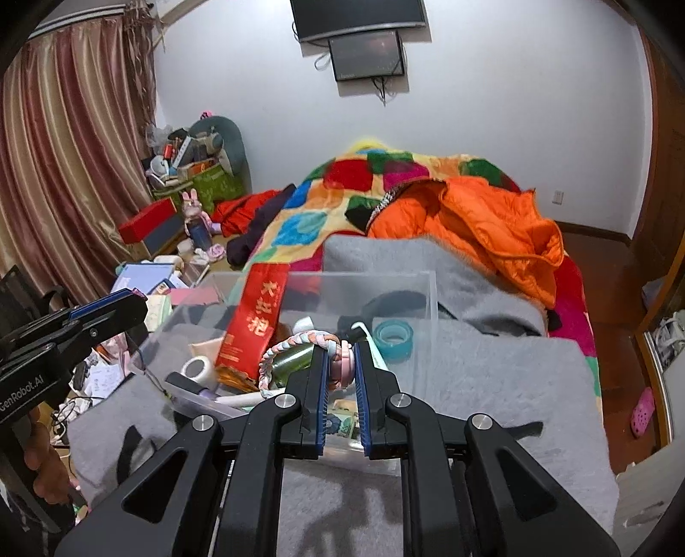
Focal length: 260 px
**Please tell me the depth of the spot at pixel (195, 133) as seen from the camera. I need it in m. A rough figure will do. Just the number.**
1.49

**Distance of the spot at pixel (159, 247) relative to the white tape roll at (197, 368)? I need it in m. A rough figure will do. Just the number.**
1.07

**How do the spot at pixel (138, 305) and the spot at pixel (260, 82) compare, which is closer to the camera?**
spot at pixel (138, 305)

**Is the spot at pixel (157, 234) in front of the teal tape roll, as seen from the camera? Write 1 for yes and 0 for no.**
0

**Point to an orange jacket, then give the depth in m.**
(492, 223), 0.36 m

